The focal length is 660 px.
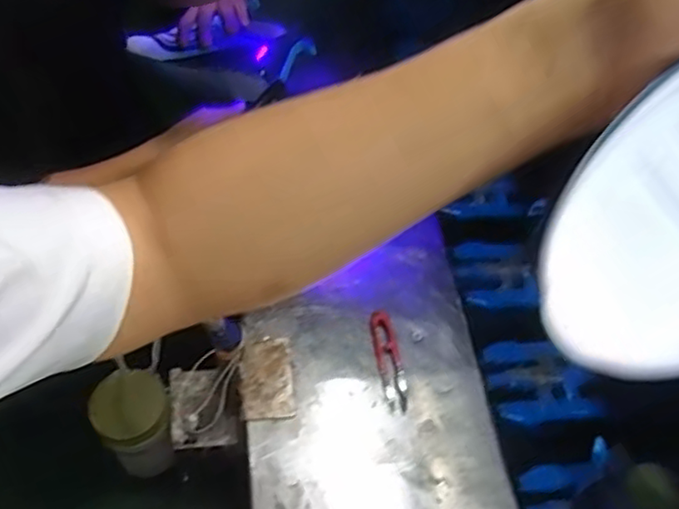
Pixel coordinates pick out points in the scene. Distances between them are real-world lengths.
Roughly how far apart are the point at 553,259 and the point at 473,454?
410 mm

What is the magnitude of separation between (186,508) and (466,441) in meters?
0.710

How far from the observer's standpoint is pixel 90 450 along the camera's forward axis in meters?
1.131

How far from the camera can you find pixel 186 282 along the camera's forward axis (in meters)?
0.319

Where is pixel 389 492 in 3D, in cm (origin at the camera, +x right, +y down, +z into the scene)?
(4.4, 21.0, 57.9)

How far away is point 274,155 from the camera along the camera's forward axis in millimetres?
315

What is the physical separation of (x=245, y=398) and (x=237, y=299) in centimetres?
31.3

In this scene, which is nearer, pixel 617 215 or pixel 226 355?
pixel 617 215

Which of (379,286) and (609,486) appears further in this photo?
(379,286)

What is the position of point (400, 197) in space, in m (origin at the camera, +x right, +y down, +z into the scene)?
(0.029, -0.027, 0.307)

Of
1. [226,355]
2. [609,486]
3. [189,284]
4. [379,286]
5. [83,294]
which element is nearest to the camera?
[83,294]

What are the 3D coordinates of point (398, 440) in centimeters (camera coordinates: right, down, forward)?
(5.5, 17.3, 61.0)

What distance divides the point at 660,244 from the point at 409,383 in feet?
1.398

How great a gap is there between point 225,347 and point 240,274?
0.313 meters

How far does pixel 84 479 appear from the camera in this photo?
1125 mm

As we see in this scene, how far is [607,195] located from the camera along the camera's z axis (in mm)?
246

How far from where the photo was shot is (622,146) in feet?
0.799

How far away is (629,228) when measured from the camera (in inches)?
9.68

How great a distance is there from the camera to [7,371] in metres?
0.260

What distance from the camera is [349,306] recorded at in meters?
0.687

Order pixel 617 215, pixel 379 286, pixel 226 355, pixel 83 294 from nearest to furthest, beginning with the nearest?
pixel 617 215 → pixel 83 294 → pixel 226 355 → pixel 379 286

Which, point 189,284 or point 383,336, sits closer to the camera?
point 189,284

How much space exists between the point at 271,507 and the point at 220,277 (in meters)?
0.317
